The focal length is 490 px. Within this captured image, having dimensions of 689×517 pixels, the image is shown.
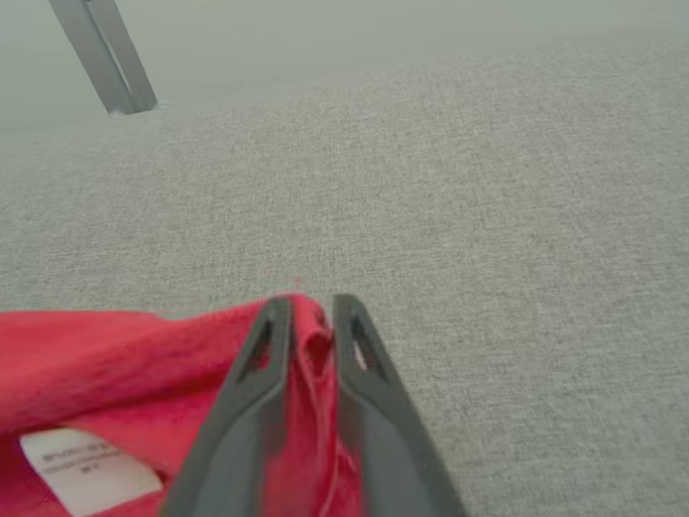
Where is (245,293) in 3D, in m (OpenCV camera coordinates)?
(-0.041, 0.015, 0.200)

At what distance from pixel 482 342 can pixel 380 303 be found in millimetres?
39

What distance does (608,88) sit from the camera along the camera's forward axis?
284mm

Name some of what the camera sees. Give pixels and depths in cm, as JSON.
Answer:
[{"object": "slanted grey metal strut", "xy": [87, 15], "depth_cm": 57.8}]

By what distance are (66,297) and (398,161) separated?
172 mm

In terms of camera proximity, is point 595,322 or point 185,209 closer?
point 595,322

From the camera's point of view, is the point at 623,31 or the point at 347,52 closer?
the point at 623,31

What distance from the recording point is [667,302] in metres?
0.179

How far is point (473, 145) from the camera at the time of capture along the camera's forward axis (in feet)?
0.841

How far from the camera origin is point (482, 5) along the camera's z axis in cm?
60.0

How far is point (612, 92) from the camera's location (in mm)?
281

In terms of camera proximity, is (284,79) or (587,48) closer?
(587,48)

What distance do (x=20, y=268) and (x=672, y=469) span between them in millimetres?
272

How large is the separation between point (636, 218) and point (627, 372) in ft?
0.247

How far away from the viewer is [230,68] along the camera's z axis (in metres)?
0.637

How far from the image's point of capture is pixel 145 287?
20.9cm

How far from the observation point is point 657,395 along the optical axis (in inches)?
6.14

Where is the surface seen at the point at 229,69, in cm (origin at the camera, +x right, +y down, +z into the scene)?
(-15.1, -24.8, 63.7)
